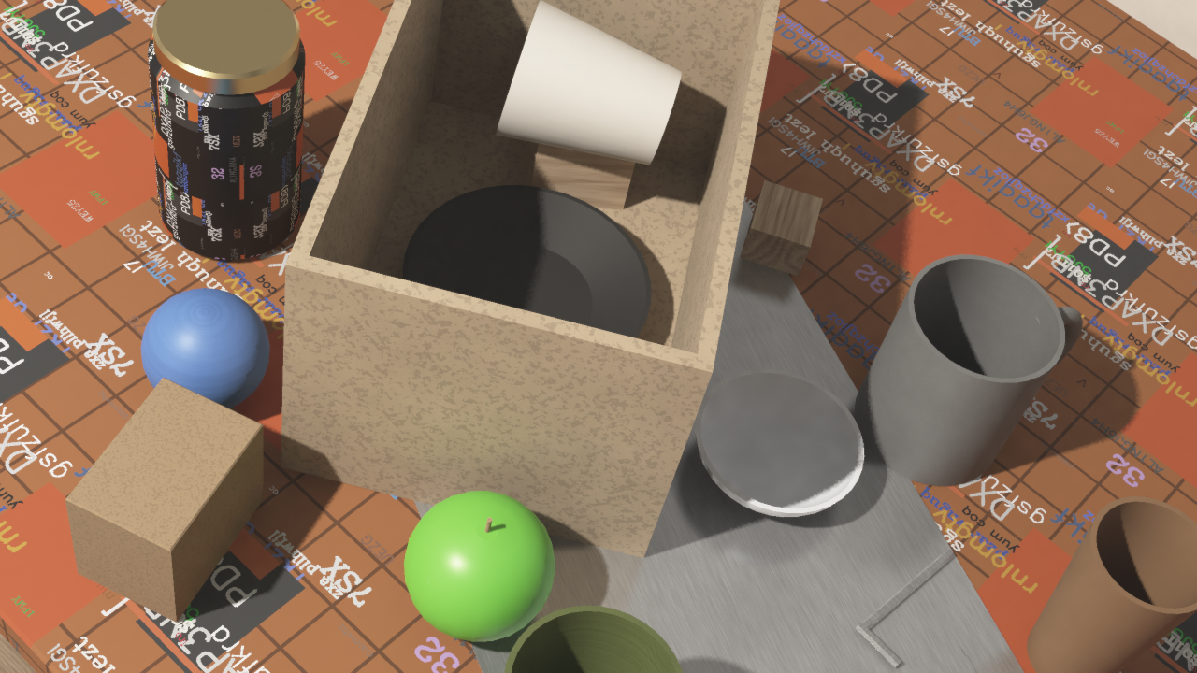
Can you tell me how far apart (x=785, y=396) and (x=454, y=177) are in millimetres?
250

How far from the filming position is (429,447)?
840 millimetres

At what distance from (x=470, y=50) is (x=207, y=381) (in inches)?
11.43

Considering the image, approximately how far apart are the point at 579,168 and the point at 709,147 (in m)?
0.097

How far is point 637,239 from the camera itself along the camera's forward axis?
1.017 metres

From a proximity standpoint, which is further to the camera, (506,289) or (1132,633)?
(506,289)

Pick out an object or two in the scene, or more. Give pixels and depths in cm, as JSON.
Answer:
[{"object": "block", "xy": [781, 228], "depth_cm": 100.8}, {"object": "box", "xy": [167, 498], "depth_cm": 77.7}]

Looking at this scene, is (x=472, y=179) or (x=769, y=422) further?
(x=472, y=179)

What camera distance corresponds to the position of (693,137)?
1042 mm

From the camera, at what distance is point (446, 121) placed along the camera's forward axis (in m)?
1.051

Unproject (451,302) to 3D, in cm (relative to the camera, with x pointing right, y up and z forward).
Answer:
(-6.7, 1.6, 75.0)

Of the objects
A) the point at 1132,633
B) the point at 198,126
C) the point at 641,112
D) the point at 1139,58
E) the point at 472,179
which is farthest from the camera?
the point at 1139,58

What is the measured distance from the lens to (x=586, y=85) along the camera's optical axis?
3.044ft

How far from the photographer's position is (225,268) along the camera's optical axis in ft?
3.136

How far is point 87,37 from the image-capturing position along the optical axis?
104.9 centimetres

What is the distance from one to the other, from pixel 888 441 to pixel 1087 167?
0.313 m

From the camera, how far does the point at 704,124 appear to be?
1032 millimetres

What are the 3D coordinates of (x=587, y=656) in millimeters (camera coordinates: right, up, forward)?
(-5, -150, 772)
